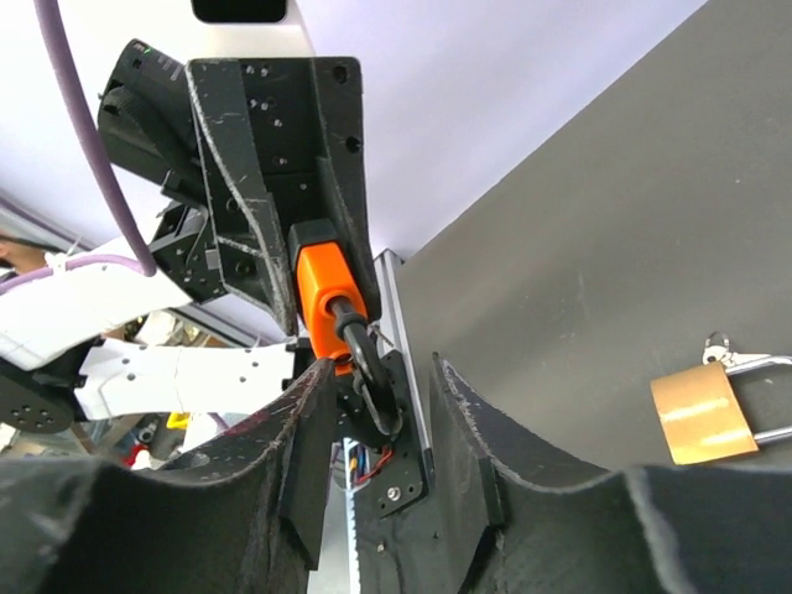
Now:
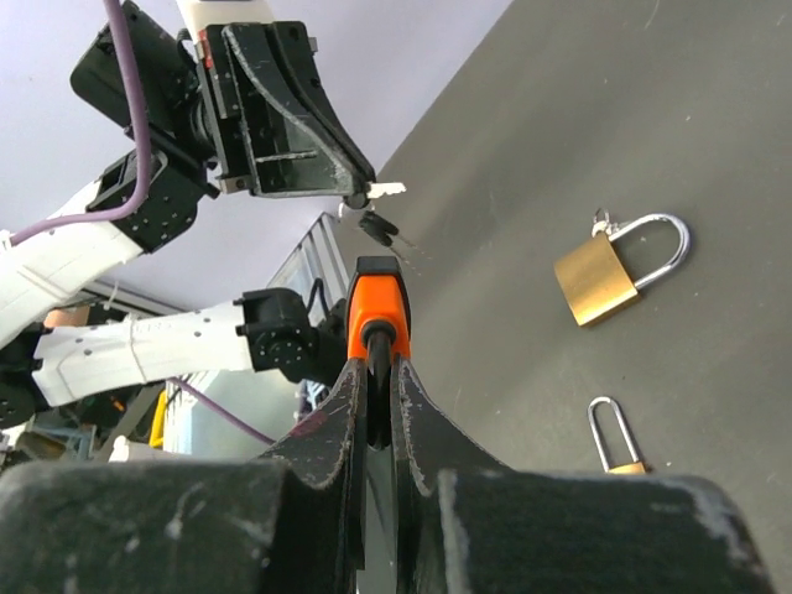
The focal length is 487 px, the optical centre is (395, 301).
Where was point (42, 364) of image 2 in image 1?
[86, 382]
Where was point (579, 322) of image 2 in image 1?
[677, 461]
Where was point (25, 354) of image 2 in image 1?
[71, 369]
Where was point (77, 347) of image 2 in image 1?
[122, 368]
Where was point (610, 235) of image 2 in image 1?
[728, 367]
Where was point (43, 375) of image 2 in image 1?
[85, 393]
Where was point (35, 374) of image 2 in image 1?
[77, 391]
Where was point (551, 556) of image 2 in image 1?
on the gripper
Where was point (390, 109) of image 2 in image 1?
[477, 157]
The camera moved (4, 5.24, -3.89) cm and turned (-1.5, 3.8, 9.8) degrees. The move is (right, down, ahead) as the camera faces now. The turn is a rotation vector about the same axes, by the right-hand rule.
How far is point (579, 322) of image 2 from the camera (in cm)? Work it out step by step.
In image 1: (677, 461)
Lens distortion: small
Corrected for the turn = (677, 461) rotated by (1.5, -3.8, -9.8) degrees = (655, 396)
Shift in x = 655 - 579 = 76 px
Pixels from centre = 655 - 395 = 260 px
Depth = (focal length * move right - pixels from centre * move ahead) / shift = (487 * 4 - 260 * (-3.89)) / 76 = (1948 - (-1011.4)) / 76 = 2959.4 / 76 = 38.9 cm
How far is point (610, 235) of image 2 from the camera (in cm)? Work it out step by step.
In image 1: (728, 367)
Lens distortion: small
Corrected for the turn = (728, 367) rotated by (1.5, -3.8, -9.8) degrees = (687, 299)
Shift in x = 687 - 610 = 77 px
Pixels from centre = 687 - 395 = 292 px
Depth = (focal length * move right - pixels from centre * move ahead) / shift = (487 * 4 - 292 * (-3.89)) / 77 = (1948 - (-1135.88)) / 77 = 3083.88 / 77 = 40.1 cm
